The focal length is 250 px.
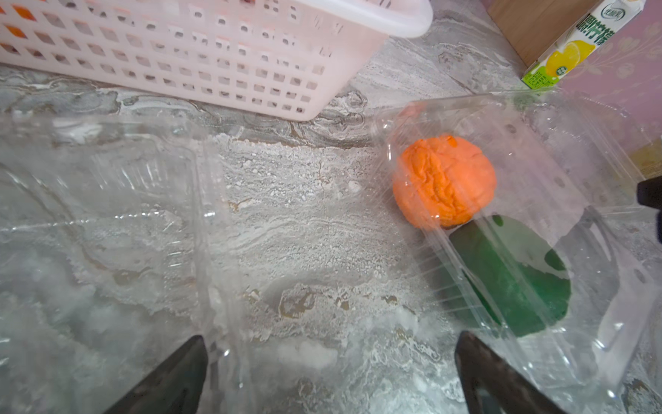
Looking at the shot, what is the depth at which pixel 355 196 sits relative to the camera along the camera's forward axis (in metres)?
0.199

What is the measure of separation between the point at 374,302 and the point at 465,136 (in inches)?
8.96

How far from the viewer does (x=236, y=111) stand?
196 millimetres

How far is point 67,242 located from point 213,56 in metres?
0.115

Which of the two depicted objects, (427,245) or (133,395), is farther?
(427,245)

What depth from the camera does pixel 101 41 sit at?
131 millimetres

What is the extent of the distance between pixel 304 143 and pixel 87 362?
0.167m

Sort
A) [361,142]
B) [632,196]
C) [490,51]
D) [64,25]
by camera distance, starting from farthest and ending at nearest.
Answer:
[490,51], [632,196], [361,142], [64,25]

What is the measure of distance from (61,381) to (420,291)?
0.189 m

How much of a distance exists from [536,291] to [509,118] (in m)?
0.298

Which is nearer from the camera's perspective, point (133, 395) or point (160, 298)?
point (133, 395)

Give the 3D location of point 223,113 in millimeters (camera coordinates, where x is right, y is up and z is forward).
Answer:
(-81, 67, 192)

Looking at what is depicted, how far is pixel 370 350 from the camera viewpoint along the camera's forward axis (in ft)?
0.498

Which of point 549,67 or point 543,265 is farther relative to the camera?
point 549,67

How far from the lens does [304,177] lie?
19.0 centimetres

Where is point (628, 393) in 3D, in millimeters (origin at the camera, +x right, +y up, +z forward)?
(239, -140, 205)

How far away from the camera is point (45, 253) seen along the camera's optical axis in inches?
4.73

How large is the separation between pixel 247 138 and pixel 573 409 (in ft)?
0.974

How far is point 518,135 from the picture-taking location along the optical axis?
1.118ft

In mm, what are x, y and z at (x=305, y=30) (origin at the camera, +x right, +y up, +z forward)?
(-13, 86, 129)

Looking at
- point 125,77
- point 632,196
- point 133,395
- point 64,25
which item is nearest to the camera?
point 133,395

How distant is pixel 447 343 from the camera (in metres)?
0.171

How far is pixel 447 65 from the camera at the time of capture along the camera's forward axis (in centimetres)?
36.3
